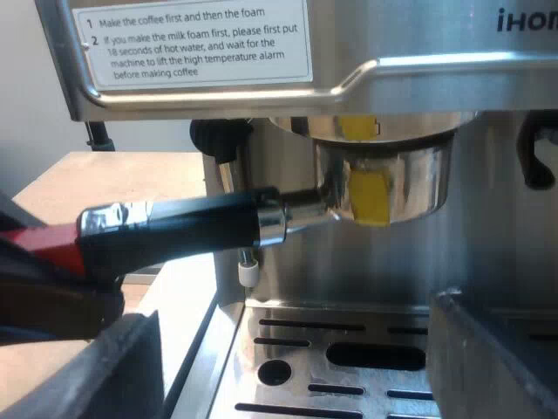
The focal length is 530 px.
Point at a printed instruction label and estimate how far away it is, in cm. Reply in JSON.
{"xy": [196, 39], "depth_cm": 15.6}
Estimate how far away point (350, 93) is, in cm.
15.8
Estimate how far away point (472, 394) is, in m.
0.093
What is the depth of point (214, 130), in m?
0.281
